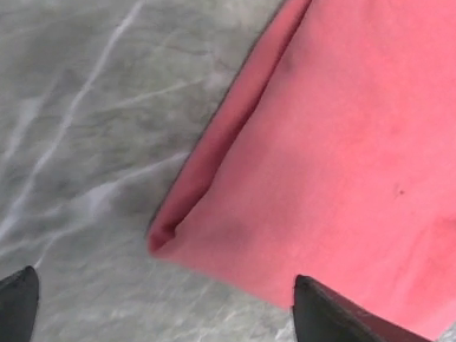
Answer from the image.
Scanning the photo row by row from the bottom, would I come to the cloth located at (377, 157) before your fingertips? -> No
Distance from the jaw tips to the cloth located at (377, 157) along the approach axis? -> 3.8 inches
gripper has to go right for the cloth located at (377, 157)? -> Yes
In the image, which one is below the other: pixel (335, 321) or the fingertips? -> Pixel (335, 321)
